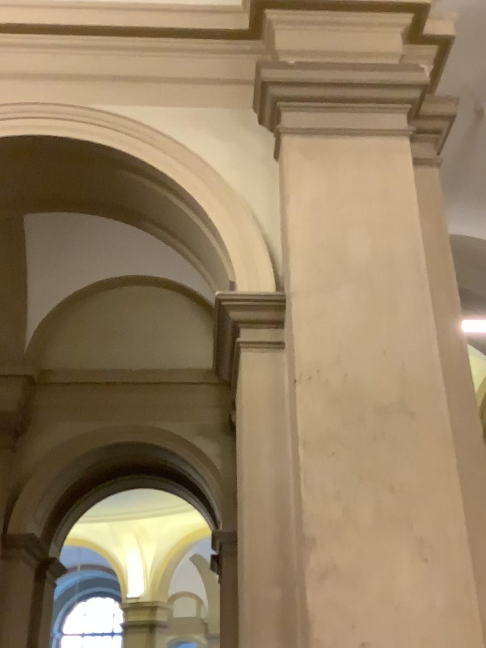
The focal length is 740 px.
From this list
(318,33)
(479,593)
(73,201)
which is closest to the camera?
(479,593)

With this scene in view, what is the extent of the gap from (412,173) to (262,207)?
0.68m

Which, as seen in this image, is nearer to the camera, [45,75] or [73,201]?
[45,75]

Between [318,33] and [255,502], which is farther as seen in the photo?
[318,33]

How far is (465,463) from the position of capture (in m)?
2.63

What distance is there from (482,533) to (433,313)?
0.81 m

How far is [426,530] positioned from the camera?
236 centimetres

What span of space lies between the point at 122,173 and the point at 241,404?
4.24 feet

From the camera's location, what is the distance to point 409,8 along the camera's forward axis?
3488 millimetres

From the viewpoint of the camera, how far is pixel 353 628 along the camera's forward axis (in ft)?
7.25

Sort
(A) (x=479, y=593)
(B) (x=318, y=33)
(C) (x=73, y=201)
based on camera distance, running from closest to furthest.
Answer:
(A) (x=479, y=593) < (B) (x=318, y=33) < (C) (x=73, y=201)

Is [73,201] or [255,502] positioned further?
[73,201]

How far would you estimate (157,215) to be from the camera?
11.6ft

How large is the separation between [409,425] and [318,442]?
33 centimetres

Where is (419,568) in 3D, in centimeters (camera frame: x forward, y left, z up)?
(231, -56, -77)

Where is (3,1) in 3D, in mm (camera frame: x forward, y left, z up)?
(3522, 1140, 1532)

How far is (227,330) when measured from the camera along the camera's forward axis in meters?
3.19

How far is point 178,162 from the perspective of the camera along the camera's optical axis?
327cm

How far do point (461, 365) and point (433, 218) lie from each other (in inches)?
29.8

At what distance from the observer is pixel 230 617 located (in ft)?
8.17

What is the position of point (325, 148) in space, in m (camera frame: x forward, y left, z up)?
(3.07, -0.34, 0.73)

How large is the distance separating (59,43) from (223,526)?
238 centimetres

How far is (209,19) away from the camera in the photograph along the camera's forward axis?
11.6 feet
